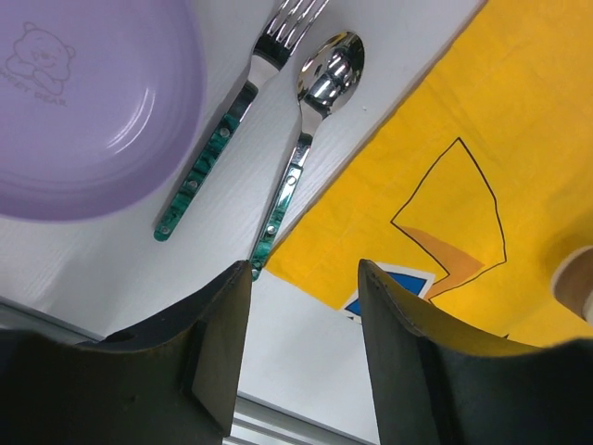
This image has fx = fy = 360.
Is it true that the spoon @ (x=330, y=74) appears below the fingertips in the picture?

No.

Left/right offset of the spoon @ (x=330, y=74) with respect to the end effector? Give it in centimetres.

For the spoon @ (x=330, y=74): 1.7 cm right.

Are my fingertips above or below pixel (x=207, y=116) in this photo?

In the photo, the fingertips are below pixel (x=207, y=116).

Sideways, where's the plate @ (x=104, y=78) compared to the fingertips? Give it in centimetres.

12.8 cm left, approximately.

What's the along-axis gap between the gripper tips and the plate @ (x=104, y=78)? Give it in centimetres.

Around 13.4 cm forward.

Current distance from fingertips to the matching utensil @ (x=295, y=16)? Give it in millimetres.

Looks like 175 mm.

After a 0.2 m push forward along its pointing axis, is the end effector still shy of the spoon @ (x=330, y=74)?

no

